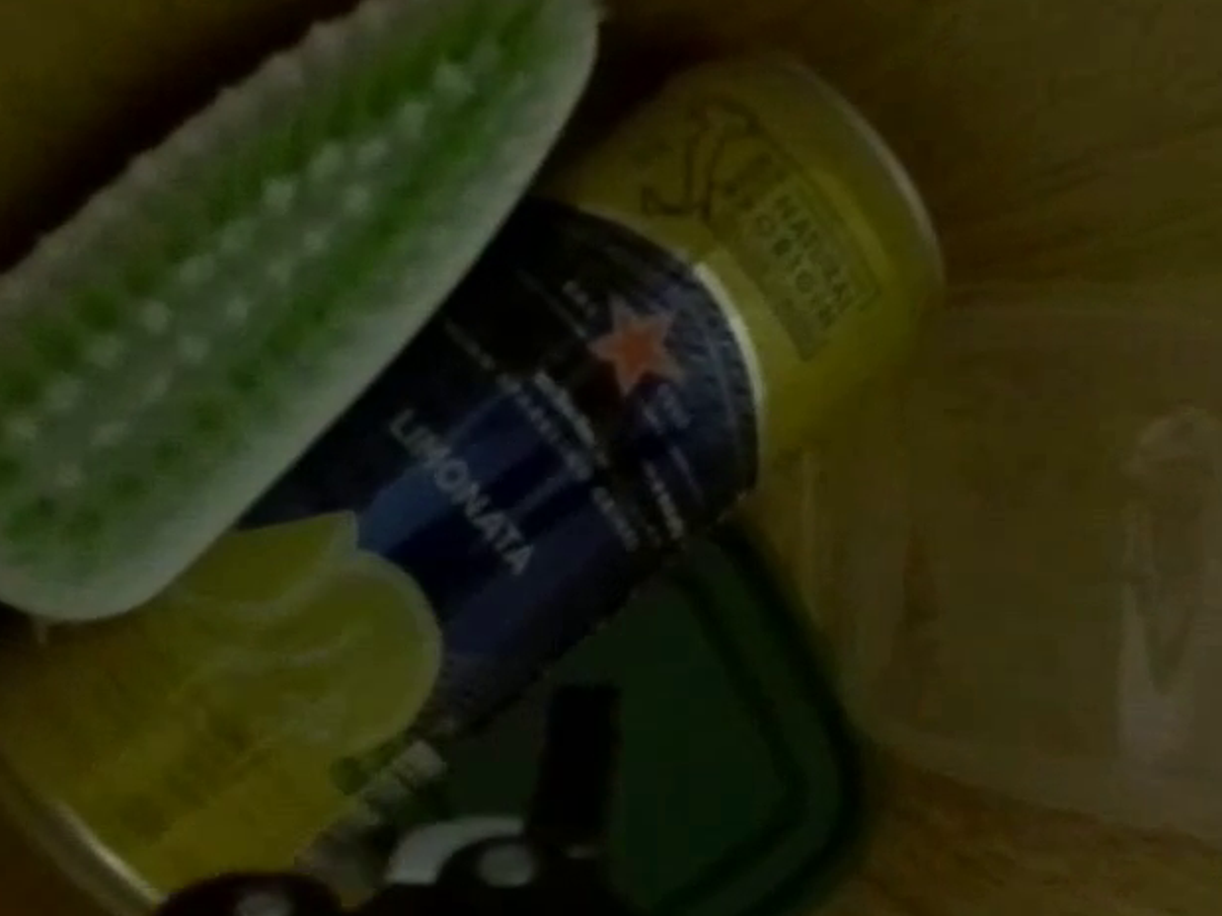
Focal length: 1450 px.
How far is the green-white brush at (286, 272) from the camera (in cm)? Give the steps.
True size ≈ 3.5 cm
Edges: (164, 145), (379, 368)
Apparent size = √((379 - 164)² + (368 - 145)²) = 310 px
Distance from the camera = focal length × true size / apparent size = 1450 × 3.5 / 310 = 16.4 cm
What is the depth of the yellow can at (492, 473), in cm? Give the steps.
True size ≈ 14.5 cm
Edges: (47, 842), (885, 149)
Apparent size = √((885 - 47)² + (842 - 149)²) = 1087 px
Distance from the camera = focal length × true size / apparent size = 1450 × 14.5 / 1087 = 19.3 cm
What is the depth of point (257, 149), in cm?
16.8
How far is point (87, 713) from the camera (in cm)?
18.2
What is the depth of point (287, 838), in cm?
19.3
